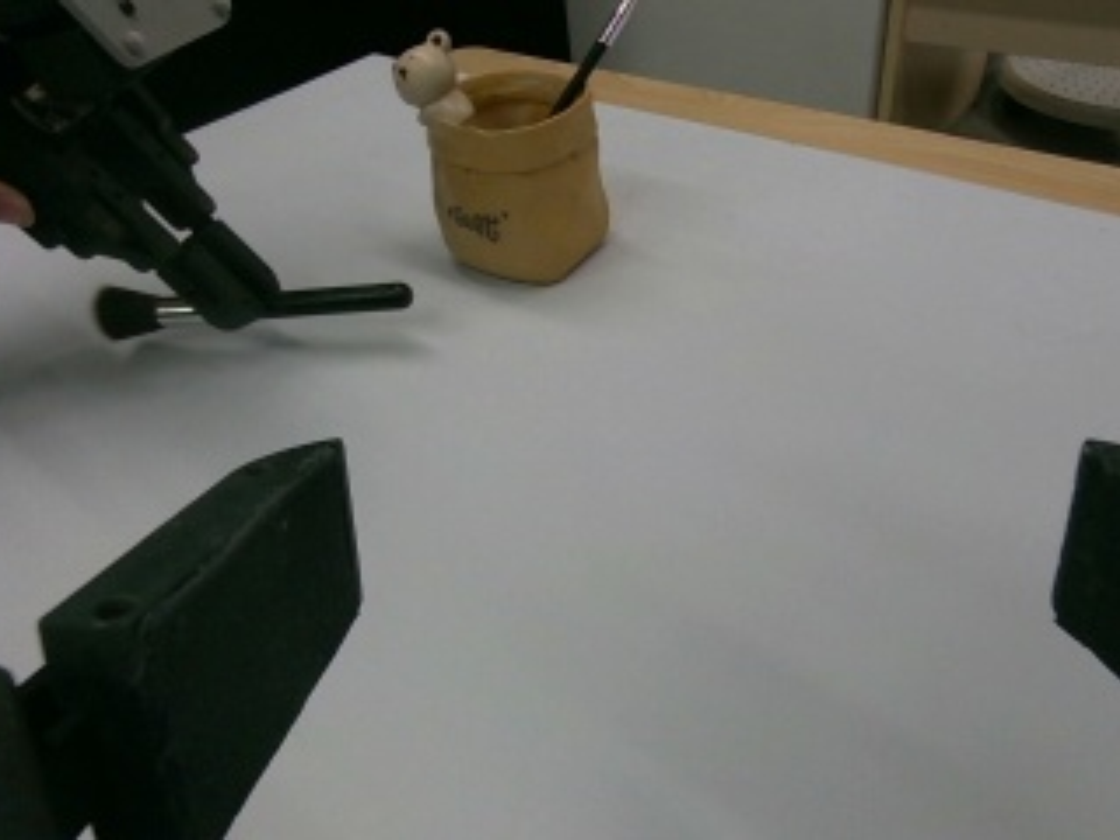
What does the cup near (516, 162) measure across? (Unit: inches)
approx. 2.9 in
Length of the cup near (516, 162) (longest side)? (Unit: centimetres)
approx. 10.4 cm
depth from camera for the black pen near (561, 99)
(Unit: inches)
approx. 13.4 in
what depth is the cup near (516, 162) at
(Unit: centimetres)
approx. 32.0 cm
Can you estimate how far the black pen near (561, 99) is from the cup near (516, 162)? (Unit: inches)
approx. 1.7 in
